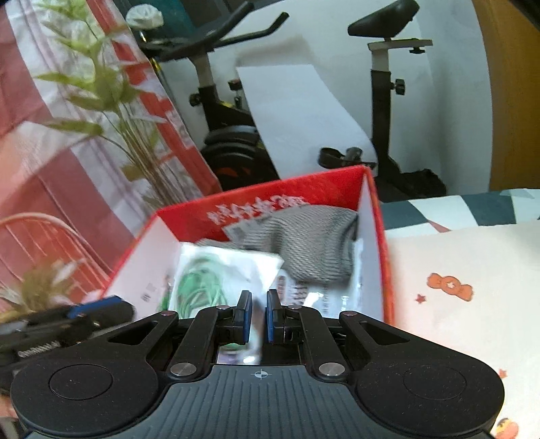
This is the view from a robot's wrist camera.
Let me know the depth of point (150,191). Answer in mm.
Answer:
682 millimeters
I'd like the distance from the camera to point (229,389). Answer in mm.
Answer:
50 millimeters
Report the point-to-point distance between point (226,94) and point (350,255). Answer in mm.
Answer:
801 millimeters
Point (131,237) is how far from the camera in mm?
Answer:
620 millimeters
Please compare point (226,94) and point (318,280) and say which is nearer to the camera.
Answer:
point (318,280)
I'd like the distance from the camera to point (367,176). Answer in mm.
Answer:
232 millimeters
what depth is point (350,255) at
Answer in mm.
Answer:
230 millimeters
